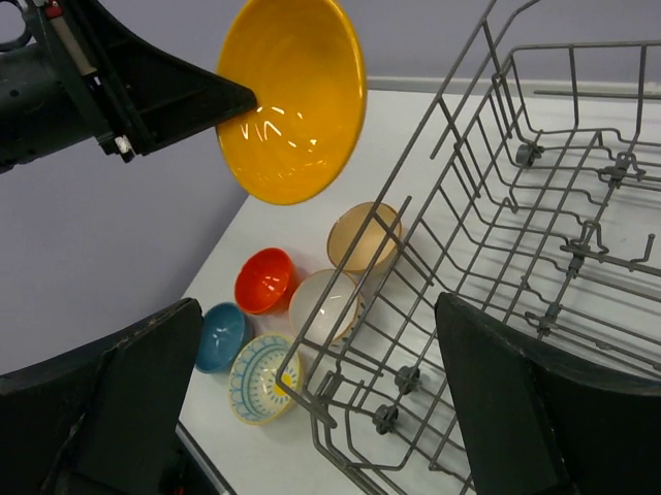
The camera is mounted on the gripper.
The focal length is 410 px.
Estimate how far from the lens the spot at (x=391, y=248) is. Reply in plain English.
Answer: The estimated depth of the spot at (x=391, y=248) from the camera is 0.58 meters.
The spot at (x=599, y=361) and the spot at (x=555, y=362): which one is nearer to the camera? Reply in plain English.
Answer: Weighing the spot at (x=599, y=361) against the spot at (x=555, y=362) for camera distance, the nearer is the spot at (x=555, y=362).
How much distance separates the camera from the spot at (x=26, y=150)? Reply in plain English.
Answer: The depth of the spot at (x=26, y=150) is 0.24 meters.
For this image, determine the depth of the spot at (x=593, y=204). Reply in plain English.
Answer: Measured from the camera, the spot at (x=593, y=204) is 0.46 meters away.
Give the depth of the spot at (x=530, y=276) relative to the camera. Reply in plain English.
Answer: In camera coordinates, the spot at (x=530, y=276) has a depth of 0.47 meters.
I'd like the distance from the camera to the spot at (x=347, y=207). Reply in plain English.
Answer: From where the picture was taken, the spot at (x=347, y=207) is about 0.69 meters away.
